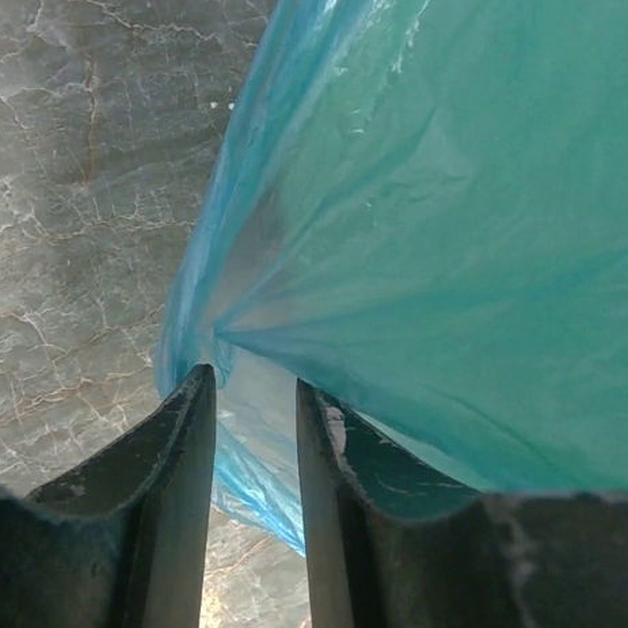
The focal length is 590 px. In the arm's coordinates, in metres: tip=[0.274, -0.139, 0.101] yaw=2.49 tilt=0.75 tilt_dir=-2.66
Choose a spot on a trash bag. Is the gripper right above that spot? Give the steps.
Trash bag: pixel (509, 242)
Spot straight below the gripper: (168, 305)
Offset right in the picture ≈ 0.092 m
Offset up in the picture ≈ 0.030 m
Picture right, in the arm's axes = (cos(yaw), sin(yaw)) = (cos(2.49), sin(2.49)) = (-0.795, 0.606)
Picture up, in the arm's axes = (-sin(yaw), cos(yaw)) = (-0.606, -0.795)
Move = offset right × picture right + offset up × picture up = 0.092 × (-0.795, 0.606) + 0.030 × (-0.606, -0.795) = (-0.091, 0.032) m
Goal = tip + move = (0.274, -0.139) + (-0.091, 0.032) = (0.183, -0.107) m
Length of the move = √((-0.091)² + 0.032²) = 0.096 m
Lined up (within 0.02 m)? 0.096 ≥ 0.02, so no
